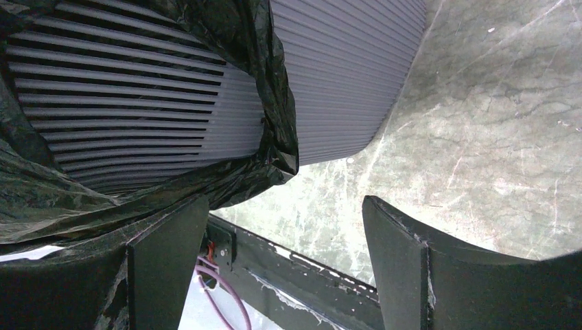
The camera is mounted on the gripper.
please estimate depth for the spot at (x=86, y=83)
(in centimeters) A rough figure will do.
10 centimeters.
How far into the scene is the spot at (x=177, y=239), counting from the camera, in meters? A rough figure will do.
0.11 meters.
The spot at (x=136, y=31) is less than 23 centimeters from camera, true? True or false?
True.
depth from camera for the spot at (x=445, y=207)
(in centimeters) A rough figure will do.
27 centimeters.
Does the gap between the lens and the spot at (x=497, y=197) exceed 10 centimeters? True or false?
True.
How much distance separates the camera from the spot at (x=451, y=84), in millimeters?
257 millimeters.
